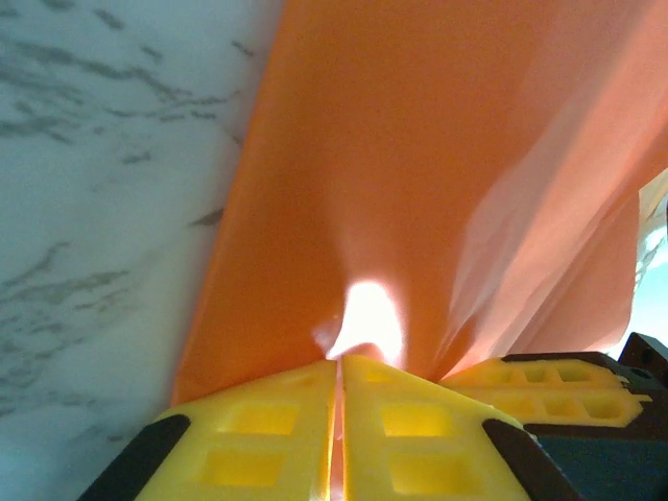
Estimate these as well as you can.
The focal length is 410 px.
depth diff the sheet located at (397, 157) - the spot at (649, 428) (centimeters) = -2.8
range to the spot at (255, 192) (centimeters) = 6.1
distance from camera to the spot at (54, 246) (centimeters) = 4.6
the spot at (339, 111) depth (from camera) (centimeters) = 6.6
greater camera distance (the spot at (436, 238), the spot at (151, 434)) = spot at (436, 238)
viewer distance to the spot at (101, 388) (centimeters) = 5.8
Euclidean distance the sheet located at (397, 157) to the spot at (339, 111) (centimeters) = 1.9
